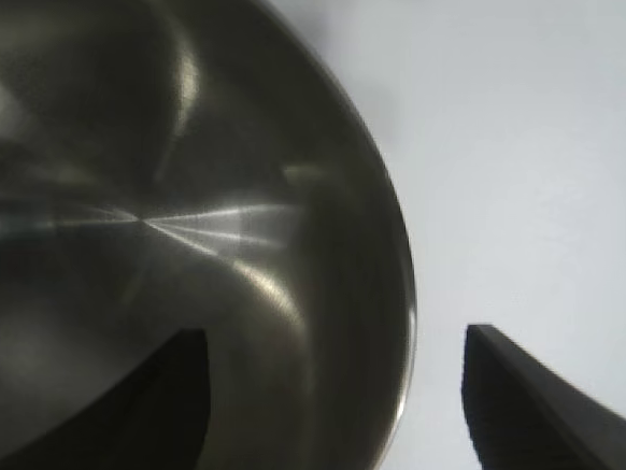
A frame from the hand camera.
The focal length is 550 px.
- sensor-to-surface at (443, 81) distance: 21.2 cm
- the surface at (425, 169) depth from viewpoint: 22.0 cm
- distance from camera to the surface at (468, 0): 20.6 cm
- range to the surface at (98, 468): 7.0 cm
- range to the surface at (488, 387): 10.4 cm
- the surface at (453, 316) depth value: 23.4 cm
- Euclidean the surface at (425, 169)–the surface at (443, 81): 3.5 cm
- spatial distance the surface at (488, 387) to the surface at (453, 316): 13.2 cm
